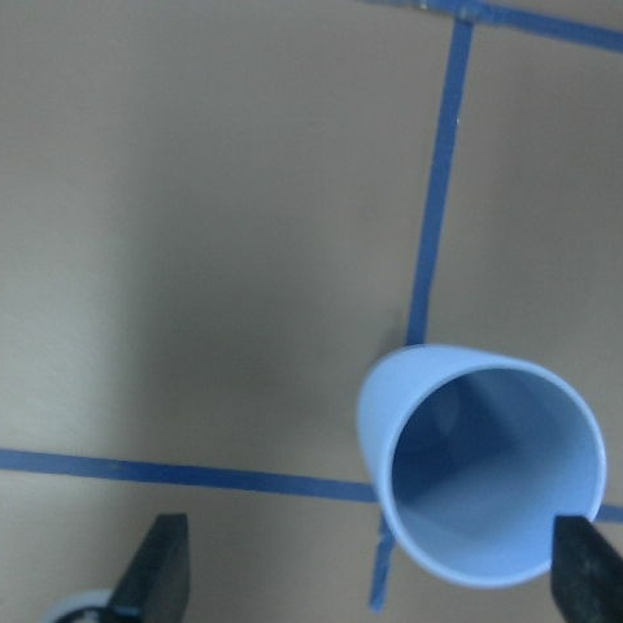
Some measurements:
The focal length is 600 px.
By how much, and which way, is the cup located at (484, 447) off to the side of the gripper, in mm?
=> 65 millimetres to the right.
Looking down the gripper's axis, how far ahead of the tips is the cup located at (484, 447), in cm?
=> 12.3 centimetres.
